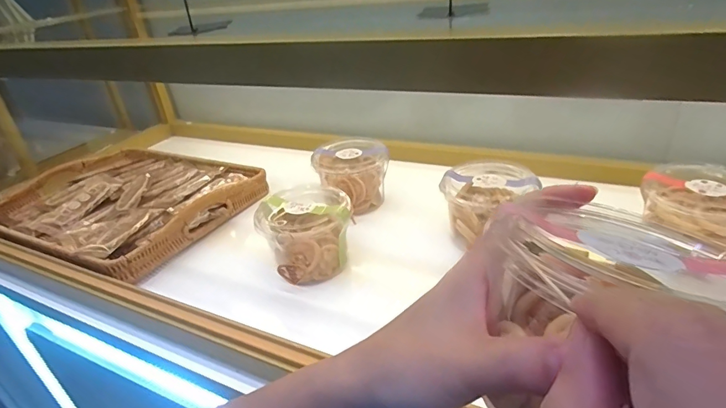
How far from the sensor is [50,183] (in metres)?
0.796

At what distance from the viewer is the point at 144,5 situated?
933 millimetres

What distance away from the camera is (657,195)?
0.492 m

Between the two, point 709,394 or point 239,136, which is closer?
point 709,394

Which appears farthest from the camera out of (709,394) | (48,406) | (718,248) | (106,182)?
(48,406)

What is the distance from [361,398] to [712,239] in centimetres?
43.8

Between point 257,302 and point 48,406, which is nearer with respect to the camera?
point 257,302

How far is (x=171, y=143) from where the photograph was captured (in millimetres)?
1072

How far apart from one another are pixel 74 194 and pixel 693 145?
104.1 centimetres

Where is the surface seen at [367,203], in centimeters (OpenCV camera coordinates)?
(0.7, 0.0, 64.6)

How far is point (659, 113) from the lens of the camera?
2.379 feet

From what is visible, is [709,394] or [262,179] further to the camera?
[262,179]

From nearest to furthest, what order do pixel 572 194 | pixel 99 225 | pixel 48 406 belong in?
pixel 572 194, pixel 99 225, pixel 48 406

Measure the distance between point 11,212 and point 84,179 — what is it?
124mm

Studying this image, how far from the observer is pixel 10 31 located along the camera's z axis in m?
0.776

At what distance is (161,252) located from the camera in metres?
0.580

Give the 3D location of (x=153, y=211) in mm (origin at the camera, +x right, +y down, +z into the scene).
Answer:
(-321, 11, 649)

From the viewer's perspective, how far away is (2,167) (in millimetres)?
911

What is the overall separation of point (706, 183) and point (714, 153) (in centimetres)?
27.3

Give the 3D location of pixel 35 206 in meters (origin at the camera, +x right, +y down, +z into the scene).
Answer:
(-0.577, 0.004, 0.746)

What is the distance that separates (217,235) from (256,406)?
1.479ft

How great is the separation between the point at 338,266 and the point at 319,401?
30.6 cm

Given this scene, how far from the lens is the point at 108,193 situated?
2.422ft
